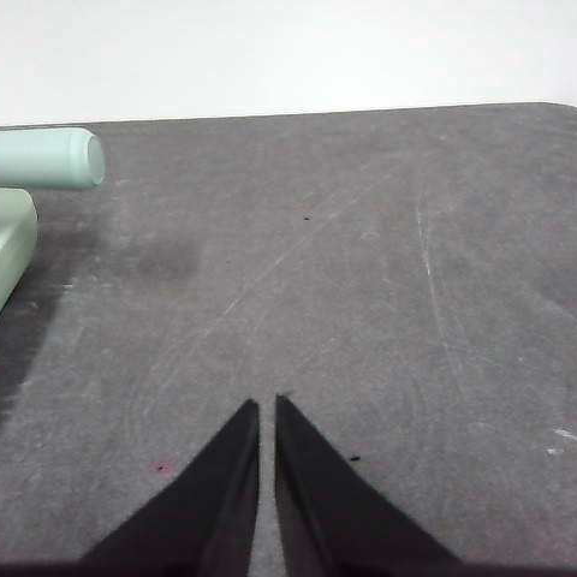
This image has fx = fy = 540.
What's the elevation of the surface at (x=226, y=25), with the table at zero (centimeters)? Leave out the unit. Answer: 10.3
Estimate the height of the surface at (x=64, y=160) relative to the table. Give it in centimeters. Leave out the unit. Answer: 11.4
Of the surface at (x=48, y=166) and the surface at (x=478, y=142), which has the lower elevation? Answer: surface at (x=478, y=142)
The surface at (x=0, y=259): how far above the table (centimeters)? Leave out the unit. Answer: 4.8
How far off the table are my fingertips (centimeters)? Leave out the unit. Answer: 11.3
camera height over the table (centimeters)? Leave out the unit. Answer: 20.7
